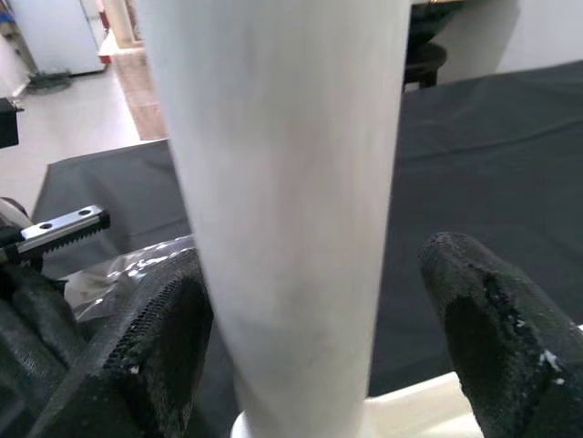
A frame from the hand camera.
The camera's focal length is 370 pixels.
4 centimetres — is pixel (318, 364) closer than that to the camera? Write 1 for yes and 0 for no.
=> 0
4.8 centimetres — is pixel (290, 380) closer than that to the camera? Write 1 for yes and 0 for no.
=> 0
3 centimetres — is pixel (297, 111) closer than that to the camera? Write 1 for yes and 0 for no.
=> 0
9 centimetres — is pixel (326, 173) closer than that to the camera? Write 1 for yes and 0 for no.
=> 1
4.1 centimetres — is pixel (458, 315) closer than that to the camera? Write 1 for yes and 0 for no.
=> 0
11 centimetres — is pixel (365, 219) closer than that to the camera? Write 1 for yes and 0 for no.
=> 1
